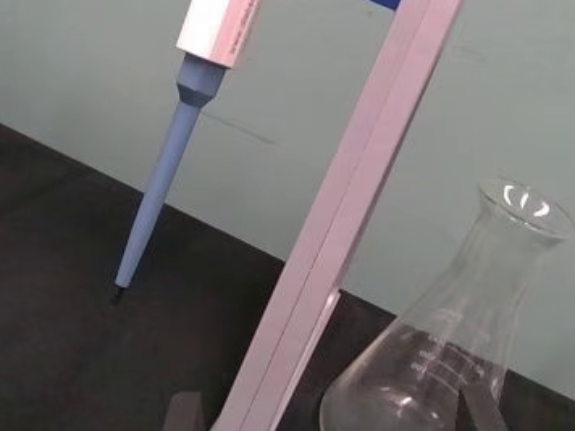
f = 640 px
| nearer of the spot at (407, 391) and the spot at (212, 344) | spot at (407, 391) |
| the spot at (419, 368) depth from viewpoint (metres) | 0.269 |
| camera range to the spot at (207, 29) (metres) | 0.227 |
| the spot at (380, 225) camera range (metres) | 0.695 |
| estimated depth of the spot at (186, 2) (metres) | 0.694 |
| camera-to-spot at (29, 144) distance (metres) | 0.482 |
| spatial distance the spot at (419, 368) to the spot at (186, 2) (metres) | 0.546 |
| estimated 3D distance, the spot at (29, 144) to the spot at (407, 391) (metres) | 0.349 |
